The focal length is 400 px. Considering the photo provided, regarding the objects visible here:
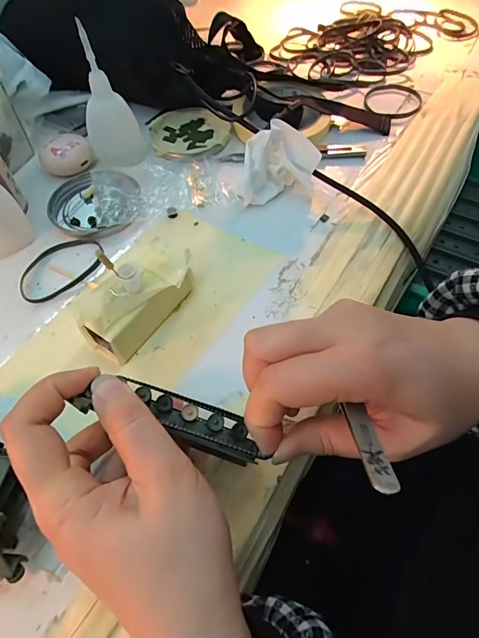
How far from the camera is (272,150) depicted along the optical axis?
0.347 m

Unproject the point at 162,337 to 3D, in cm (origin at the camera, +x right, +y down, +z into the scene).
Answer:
(-5.4, 1.3, 27.7)

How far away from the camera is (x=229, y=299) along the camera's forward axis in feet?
0.967

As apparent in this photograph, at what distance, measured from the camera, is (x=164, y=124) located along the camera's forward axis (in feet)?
1.359

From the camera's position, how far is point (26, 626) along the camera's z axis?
192mm

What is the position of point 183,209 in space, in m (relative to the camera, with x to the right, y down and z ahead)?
(-0.048, -0.094, 0.338)

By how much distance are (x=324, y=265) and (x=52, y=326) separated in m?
0.208

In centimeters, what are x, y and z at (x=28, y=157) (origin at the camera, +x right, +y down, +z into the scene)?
(-21.1, -16.1, 39.5)

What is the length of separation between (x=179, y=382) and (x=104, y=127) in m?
0.246

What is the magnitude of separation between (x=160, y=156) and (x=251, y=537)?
337mm

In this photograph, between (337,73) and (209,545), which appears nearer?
(209,545)

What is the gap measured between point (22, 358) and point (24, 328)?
0.025 meters

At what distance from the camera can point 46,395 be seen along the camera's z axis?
0.563 ft

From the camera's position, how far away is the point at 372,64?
0.465 m

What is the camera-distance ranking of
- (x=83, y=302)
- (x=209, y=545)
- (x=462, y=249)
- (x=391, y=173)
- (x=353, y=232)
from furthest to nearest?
(x=462, y=249) → (x=391, y=173) → (x=353, y=232) → (x=83, y=302) → (x=209, y=545)

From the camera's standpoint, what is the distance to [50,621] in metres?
0.193

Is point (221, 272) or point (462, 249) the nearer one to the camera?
point (221, 272)

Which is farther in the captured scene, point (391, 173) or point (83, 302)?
point (391, 173)

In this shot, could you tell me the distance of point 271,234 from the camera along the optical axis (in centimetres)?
32.8

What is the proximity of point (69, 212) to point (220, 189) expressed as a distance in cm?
13.4

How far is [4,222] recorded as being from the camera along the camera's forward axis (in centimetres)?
31.5

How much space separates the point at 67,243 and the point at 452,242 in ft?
1.829

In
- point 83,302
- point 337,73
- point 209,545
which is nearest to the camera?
point 209,545
